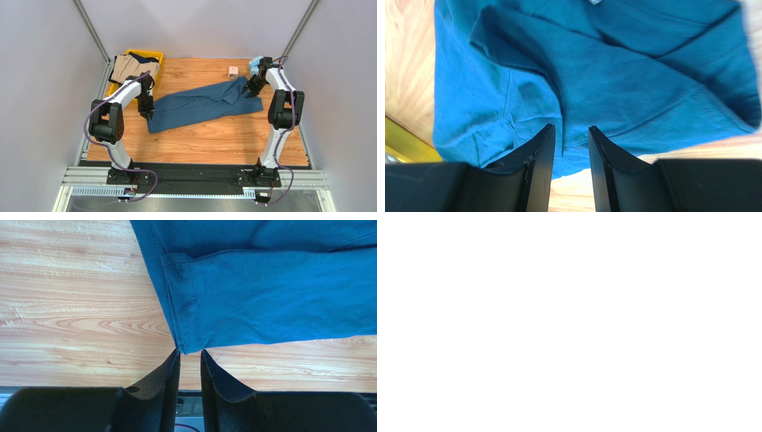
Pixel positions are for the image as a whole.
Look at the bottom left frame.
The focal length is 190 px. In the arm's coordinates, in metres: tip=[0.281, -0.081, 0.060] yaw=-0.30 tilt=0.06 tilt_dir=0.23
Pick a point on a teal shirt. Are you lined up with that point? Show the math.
Teal shirt: pixel (274, 295)
Going straight down, the gripper lands at: (188, 316)
Offset right in the picture ≈ 0.077 m
Offset up in the picture ≈ 0.018 m
Picture right, in the arm's axes = (cos(yaw), sin(yaw)) = (cos(-0.30), sin(-0.30)) = (0.955, -0.296)
Picture up, in the arm's axes = (-sin(yaw), cos(yaw)) = (0.296, 0.955)
Move = offset right · picture right + offset up · picture up = 0.077 · (0.955, -0.296) + 0.018 · (0.296, 0.955) = (0.079, -0.006) m
New position = tip + move = (0.281, -0.081) + (0.079, -0.006) = (0.360, -0.087) m
Distance to move = √(0.079² + (-0.006)²) = 0.079 m
Lined up (within 0.02 m)? 0.079 ≥ 0.02, so no
